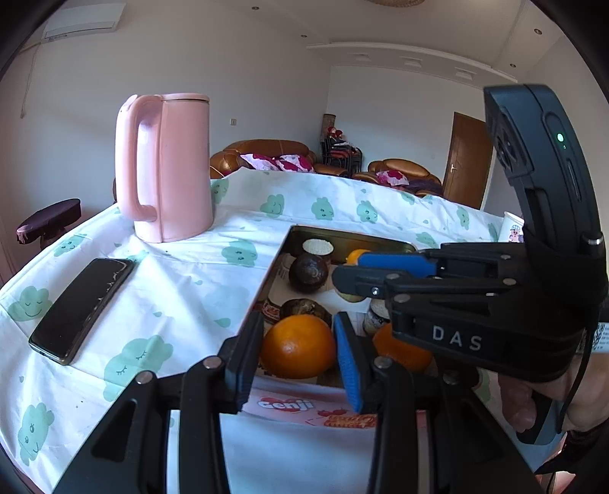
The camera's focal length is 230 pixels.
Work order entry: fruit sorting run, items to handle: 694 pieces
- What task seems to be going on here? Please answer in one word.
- Grasping
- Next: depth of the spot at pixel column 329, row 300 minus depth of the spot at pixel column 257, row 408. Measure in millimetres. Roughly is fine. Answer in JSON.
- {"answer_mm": 112}
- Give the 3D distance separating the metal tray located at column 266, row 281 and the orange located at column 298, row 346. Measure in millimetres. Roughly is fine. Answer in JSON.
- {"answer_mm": 77}
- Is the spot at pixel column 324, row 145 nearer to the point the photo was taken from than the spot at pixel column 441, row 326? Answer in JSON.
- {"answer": false}
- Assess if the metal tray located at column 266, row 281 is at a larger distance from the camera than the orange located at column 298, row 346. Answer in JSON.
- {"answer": true}
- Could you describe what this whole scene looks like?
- A table covered with a white cloth patterned with green smiling clouds holds a pink pitcher, a black phone and an open box containing oranges and dark round items. Black grippers reach in toward the box, and a hand is visible at the right. Behind the table is a room with brown sofas, pink-and-white cushions, a wooden door and a wall-mounted air conditioner.
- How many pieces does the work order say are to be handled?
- 694 pieces
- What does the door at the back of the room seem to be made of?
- Brown wood
